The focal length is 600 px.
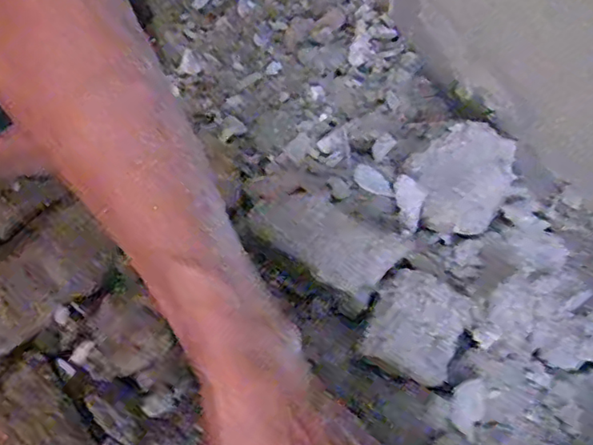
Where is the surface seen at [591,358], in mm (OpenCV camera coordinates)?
(179, 83, 362)

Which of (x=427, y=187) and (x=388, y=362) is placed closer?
(x=388, y=362)

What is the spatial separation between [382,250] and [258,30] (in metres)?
0.331

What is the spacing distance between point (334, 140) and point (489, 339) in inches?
8.01

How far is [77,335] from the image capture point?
1.391 ft

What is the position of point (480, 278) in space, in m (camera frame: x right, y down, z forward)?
(0.116, 0.035, 0.375)

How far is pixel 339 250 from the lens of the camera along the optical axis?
15.69 inches

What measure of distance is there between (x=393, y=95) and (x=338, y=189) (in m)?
0.103

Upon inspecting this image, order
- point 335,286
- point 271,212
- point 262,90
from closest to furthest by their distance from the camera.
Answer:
point 335,286
point 271,212
point 262,90

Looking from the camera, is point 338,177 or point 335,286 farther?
point 338,177

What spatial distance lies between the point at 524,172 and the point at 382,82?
0.530 feet

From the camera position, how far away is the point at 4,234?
46.1 cm

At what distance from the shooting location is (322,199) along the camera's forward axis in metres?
0.442

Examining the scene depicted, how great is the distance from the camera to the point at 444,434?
0.354 metres

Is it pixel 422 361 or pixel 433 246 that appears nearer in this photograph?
pixel 422 361

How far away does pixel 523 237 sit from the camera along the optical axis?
389 mm

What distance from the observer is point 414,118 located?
1.538 ft

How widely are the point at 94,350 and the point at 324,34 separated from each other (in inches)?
14.00

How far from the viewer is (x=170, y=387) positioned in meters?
0.398

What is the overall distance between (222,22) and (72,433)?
44.2 centimetres

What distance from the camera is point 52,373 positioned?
1.344ft

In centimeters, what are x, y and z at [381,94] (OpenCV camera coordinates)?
(7.1, -10.7, 50.1)

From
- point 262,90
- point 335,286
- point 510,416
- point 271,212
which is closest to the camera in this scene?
point 510,416
